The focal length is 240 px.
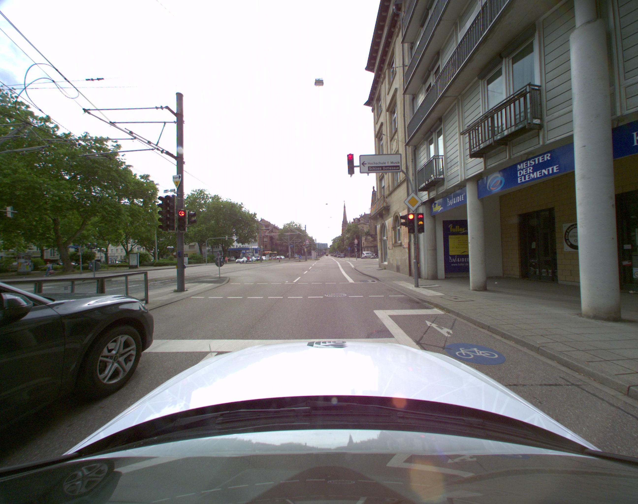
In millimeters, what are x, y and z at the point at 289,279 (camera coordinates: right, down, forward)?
(-2010, 1692, 14083)

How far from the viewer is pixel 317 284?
11.5 metres

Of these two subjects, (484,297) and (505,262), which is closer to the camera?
(484,297)

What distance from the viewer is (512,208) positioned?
11.3 meters

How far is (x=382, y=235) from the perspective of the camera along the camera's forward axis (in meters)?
21.0

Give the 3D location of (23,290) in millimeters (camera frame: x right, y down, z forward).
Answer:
(-2434, 321, 1939)

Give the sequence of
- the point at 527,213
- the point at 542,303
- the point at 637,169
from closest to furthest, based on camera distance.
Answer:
the point at 542,303, the point at 637,169, the point at 527,213

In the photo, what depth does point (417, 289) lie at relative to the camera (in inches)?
362

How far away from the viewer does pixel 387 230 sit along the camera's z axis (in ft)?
60.7

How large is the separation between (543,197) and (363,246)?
221ft

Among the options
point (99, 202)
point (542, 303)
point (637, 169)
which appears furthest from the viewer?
point (99, 202)

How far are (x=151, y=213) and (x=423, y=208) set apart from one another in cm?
4194

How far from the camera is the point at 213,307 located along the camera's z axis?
666cm

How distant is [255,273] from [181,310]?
43.8 feet

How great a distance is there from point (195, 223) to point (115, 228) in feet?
135

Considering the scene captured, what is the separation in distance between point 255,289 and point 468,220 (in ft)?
28.4

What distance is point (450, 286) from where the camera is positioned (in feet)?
31.2

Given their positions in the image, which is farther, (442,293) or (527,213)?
(527,213)

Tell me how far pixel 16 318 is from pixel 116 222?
39499mm

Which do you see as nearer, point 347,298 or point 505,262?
point 347,298

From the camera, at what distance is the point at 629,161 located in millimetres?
6958

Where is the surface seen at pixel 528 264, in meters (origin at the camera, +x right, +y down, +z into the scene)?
(9.48, 0.63, 11.02)

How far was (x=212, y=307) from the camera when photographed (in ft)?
21.9
